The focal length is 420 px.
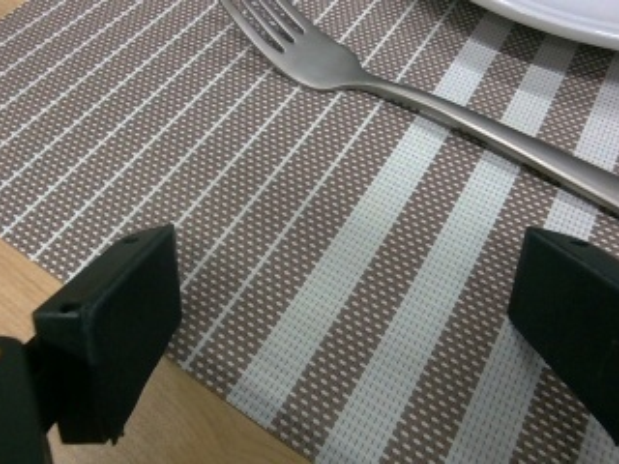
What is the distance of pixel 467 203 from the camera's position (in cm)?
11.5

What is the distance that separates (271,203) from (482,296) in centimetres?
5.9

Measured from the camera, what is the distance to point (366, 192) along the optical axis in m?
0.12

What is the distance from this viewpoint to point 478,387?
93mm

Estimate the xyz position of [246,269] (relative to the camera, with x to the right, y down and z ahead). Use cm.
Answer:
(-1.6, 1.0, 10.6)

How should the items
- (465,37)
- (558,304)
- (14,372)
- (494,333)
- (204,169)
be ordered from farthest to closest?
(465,37), (204,169), (494,333), (558,304), (14,372)

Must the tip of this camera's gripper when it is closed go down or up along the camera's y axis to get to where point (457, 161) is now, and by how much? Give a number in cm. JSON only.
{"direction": "up", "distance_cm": 2.7}

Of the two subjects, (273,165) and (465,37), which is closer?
(273,165)

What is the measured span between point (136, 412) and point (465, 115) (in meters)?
0.12

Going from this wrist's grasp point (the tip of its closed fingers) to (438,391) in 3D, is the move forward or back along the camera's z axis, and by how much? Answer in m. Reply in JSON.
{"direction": "back", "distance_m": 0.020}

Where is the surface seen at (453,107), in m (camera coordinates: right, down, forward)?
(0.042, -0.037, 0.124)

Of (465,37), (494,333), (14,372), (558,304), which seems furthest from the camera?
(465,37)

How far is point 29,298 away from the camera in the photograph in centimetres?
10.3

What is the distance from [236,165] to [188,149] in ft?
0.05

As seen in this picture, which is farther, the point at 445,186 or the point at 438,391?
the point at 445,186

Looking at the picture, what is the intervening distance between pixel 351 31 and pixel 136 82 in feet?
0.25

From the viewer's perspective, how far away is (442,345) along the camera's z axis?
97mm

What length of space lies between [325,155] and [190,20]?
0.08 metres

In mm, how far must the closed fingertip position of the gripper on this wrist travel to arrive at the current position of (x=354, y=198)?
17

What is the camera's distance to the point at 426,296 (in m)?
0.10

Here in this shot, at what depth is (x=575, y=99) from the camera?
13.3 centimetres

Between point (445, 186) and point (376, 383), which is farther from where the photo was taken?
point (445, 186)

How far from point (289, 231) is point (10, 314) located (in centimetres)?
7.2

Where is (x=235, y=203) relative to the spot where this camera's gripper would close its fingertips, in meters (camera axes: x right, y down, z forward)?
(-0.028, -0.014, 0.003)

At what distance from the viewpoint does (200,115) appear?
0.13 meters

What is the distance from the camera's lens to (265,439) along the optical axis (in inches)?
3.48

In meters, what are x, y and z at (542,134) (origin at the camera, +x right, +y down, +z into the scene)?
(0.070, -0.029, 0.127)
